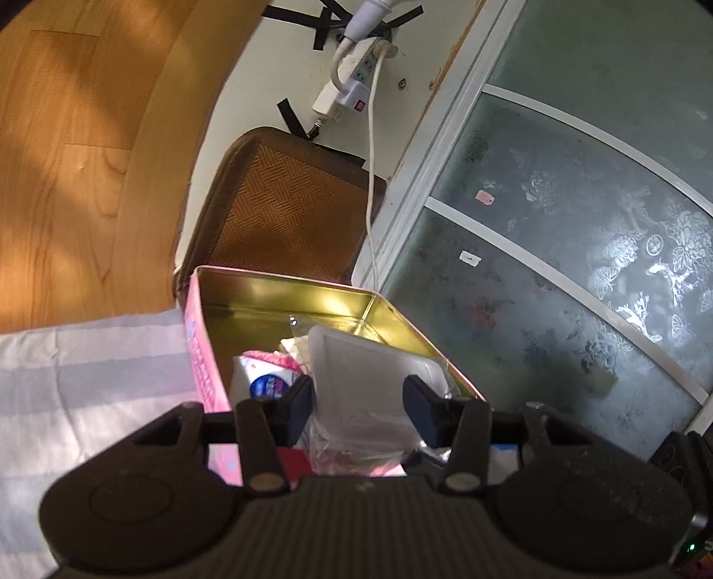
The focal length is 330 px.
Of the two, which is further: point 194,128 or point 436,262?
point 436,262

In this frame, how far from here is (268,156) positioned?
16.01 inches

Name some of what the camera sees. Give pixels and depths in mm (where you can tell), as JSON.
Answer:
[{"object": "pink tin", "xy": [205, 379], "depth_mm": 264}, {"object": "bagged clear case", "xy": [366, 383]}]

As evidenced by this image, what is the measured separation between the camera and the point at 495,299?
58.0cm

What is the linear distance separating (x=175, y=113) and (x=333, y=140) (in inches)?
10.69

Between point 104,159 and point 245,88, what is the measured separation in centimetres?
19.7

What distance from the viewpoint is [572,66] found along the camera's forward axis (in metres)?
0.425

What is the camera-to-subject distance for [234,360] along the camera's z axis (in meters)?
0.324

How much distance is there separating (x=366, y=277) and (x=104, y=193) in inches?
21.40

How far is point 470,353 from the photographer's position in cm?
61.6

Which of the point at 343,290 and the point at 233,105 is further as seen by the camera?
the point at 343,290

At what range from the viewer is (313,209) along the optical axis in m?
0.524

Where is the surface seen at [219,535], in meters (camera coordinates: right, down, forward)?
(-0.025, 0.040, 0.044)

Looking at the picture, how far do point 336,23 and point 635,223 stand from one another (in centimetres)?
56.6

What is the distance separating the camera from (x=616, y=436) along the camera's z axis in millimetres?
444

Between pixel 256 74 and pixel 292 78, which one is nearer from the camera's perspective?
pixel 256 74

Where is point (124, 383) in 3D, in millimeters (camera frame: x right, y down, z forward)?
(-233, 74, 255)

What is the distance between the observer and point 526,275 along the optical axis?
54.2 cm
